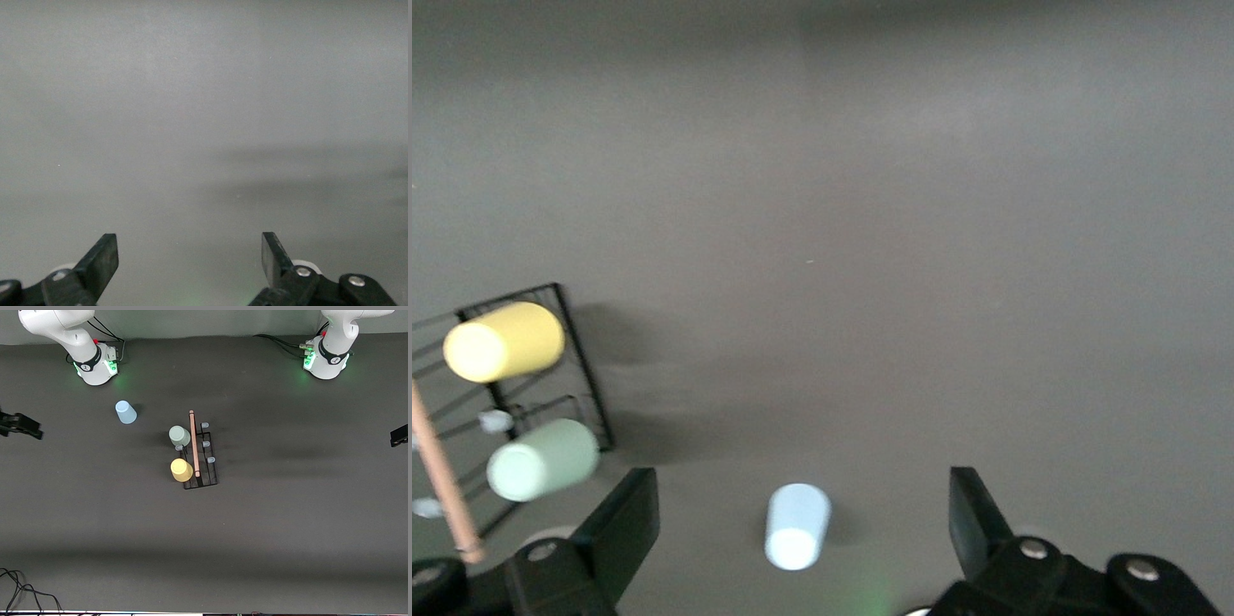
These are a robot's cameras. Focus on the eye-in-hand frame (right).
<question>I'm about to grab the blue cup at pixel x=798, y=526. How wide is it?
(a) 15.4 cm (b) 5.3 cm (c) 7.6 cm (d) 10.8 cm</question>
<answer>c</answer>
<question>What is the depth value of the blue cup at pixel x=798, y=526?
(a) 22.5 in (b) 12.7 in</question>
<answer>a</answer>
